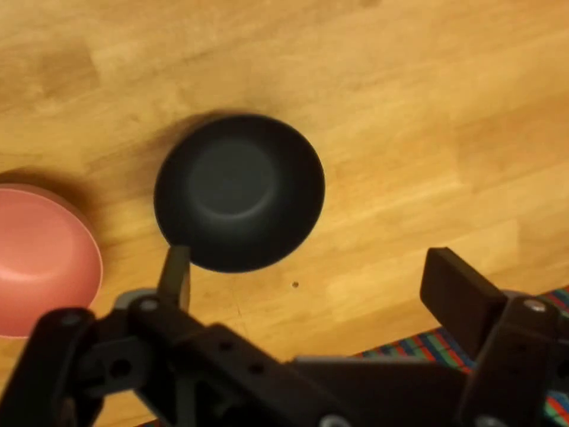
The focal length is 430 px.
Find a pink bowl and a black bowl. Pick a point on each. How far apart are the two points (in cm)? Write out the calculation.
Pink bowl: at (11, 260), depth ≈ 49.4 cm
Black bowl: at (239, 192), depth ≈ 49.0 cm
Gap across the image ≈ 26.9 cm
Depth gap = 49.4 - 49.0 = 0.4 cm
Total distance = √(gap across the image² + depth gap²) = √(26.9² + 0.4²) = 26.9 cm
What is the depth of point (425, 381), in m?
0.090
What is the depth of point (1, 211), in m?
0.467
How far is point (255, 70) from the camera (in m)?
0.448
